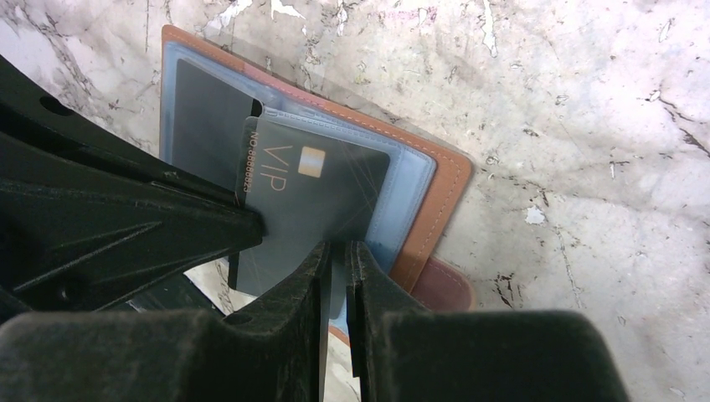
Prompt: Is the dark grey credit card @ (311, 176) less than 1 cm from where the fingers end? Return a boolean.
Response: false

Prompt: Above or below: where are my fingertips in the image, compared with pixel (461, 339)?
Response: above

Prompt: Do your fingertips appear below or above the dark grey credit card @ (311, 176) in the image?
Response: below

